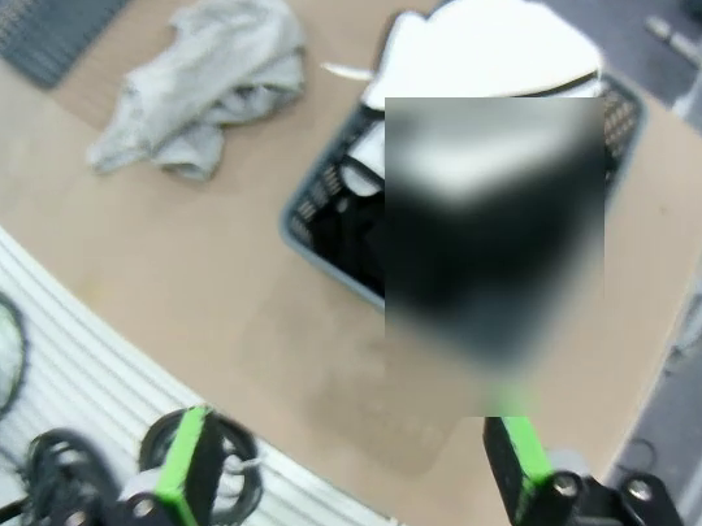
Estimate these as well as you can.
Q: distance camera the surface at [590, 351]
Roughly is fine. Spell it out.
A: Forty-five centimetres.
Q: Looking at this photo, what's the depth of the surface at [654, 59]? Roughly is fine. Spell it out.
A: One hundred forty-seven centimetres.
Q: Length of the straight line joining the surface at [590, 351] and the surface at [677, 72]? Roughly is fine. Spell it out.
A: One hundred sixty-nine centimetres.
Q: distance the surface at [672, 294] and the surface at [104, 239]
Roughly is fine. Spell it out.
A: Sixty-seven centimetres.
Q: Let me know the depth of the surface at [104, 239]. Roughly is fine. Spell it out.
A: Fifty-one centimetres.
Q: Which of the surface at [677, 72] and the surface at [290, 164] is the camera farther from?
A: The surface at [677, 72].
Q: The surface at [672, 294] — depth? Roughly is fine. Spell it out.
A: Forty-six centimetres.
Q: Not the pixel distance, the real one: how far is the surface at [290, 164] from the surface at [654, 59]? Roughly is fine. Spell it out.
A: One hundred seventy-four centimetres.
